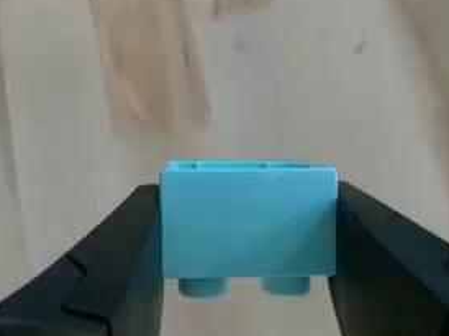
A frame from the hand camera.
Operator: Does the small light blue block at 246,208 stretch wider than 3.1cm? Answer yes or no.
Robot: No.
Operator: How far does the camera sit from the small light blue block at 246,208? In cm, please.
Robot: Approximately 9.3cm.
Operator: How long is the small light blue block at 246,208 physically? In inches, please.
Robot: Approximately 1.2in.
